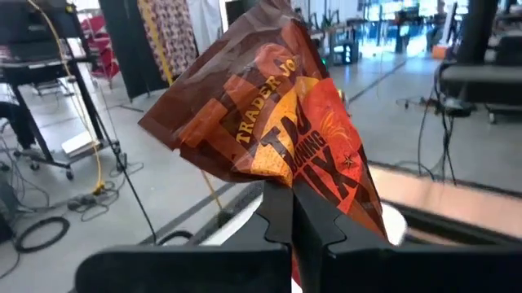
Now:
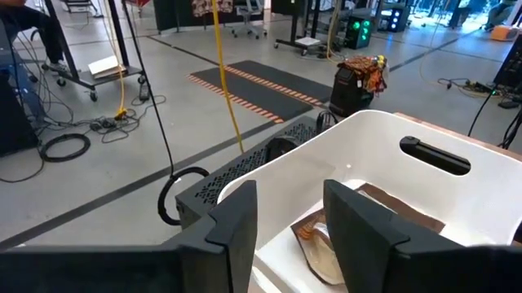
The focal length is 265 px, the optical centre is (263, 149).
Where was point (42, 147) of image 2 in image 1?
[16, 239]
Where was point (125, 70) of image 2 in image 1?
[99, 144]
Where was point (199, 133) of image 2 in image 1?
[180, 193]
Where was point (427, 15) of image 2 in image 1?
[376, 44]
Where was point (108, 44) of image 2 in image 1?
[79, 121]
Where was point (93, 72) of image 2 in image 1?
[67, 151]
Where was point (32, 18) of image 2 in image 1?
[2, 109]
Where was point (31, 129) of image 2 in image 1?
[4, 221]
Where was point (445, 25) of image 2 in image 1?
[392, 51]
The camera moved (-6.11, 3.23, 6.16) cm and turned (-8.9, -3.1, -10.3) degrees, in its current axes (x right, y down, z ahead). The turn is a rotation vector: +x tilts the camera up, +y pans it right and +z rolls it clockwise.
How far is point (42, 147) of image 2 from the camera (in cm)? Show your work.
In image 1: (16, 239)
Lens distortion: small
With the camera's turn undone = (16, 239) rotated by (8.9, 3.1, 10.3) degrees = (40, 152)
Shift in y = 152 - 147 = 5 px, too small to triangulate
Depth by eye ≈ 171.8 cm
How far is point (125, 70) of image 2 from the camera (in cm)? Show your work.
In image 1: (99, 144)
Lens distortion: small
With the camera's turn undone = (99, 144) rotated by (8.9, 3.1, 10.3) degrees = (122, 75)
Shift in y = 75 - 70 = 5 px, too small to triangulate
Depth by eye ≈ 248.4 cm
